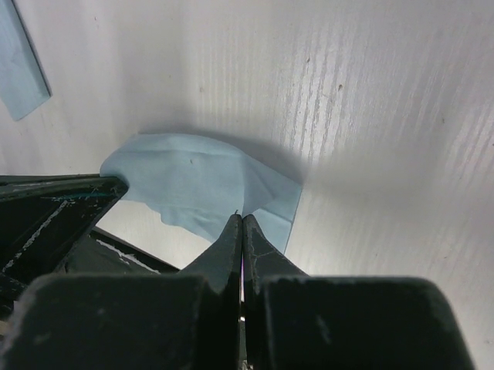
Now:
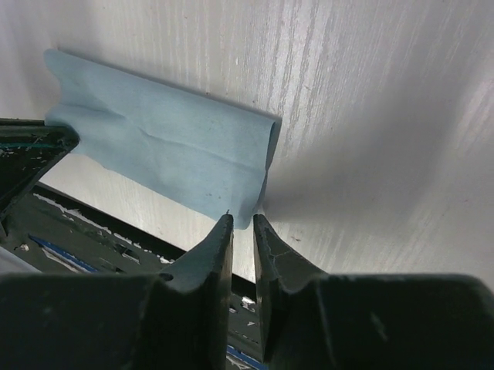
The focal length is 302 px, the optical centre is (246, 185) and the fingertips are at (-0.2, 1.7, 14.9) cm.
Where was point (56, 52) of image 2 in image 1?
[136, 135]
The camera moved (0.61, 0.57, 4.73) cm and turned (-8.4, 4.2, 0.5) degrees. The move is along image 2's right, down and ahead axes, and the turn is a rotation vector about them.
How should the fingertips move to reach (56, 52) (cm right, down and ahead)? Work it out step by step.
Match in image 1: (136, 135)
Lens distortion: small
Without the rotation = (136, 135) rotated by (8.4, -4.2, -0.5) degrees = (105, 87)
Parallax in x = 105 − 56 = 49 px
Pixels from centre = 105 − 246 = -141 px
Depth = (focal length × move right − pixels from centre × move ahead) / parallax = (302 × 0.61 − (-141) × 4.73) / 49 = (184.22 − (-666.93)) / 49 = 851.15 / 49 = 17.4 cm
Right of the camera ≈ -11.1 cm
Down from the camera ≈ -7.8 cm
From the fingertips = (right, down, depth) − fingertips = (-11.1, -7.8, 17.4) − (-0.2, 1.7, 14.9) = (-10.9, -9.5, 2.5) cm
If I closed now, would that point be between the fingertips? no
